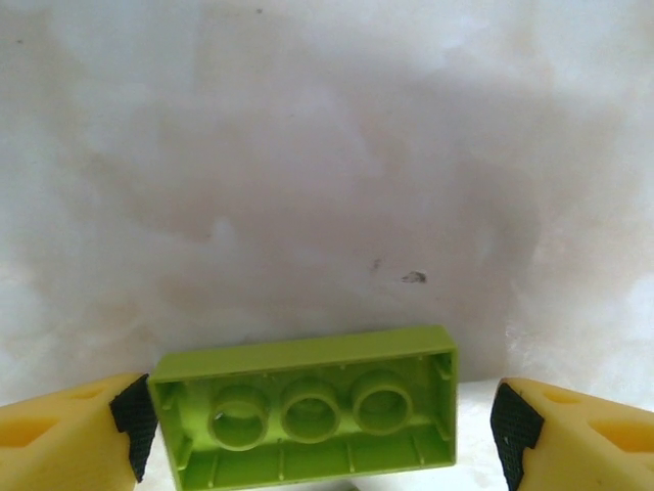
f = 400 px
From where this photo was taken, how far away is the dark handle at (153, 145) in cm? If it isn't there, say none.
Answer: none
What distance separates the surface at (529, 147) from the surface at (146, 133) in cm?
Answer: about 8.0 cm
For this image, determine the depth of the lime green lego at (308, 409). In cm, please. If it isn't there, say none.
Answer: about 9.4 cm
